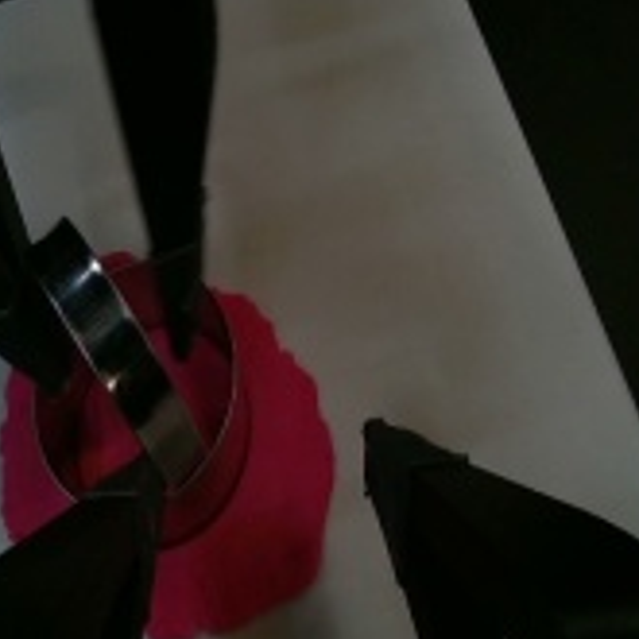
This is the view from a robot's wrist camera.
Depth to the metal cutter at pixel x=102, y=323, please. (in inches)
5.2 inches
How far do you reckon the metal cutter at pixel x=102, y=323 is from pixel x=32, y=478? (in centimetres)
7.2 centimetres
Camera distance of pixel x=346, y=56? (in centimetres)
25.0 centimetres
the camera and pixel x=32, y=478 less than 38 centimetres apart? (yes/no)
yes
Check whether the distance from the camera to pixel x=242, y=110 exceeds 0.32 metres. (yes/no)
no
